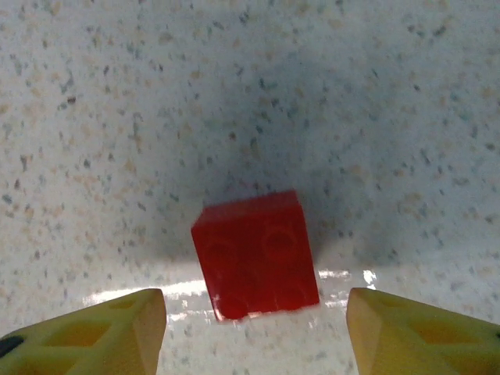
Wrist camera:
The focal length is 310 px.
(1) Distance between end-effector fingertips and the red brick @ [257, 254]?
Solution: 20 millimeters
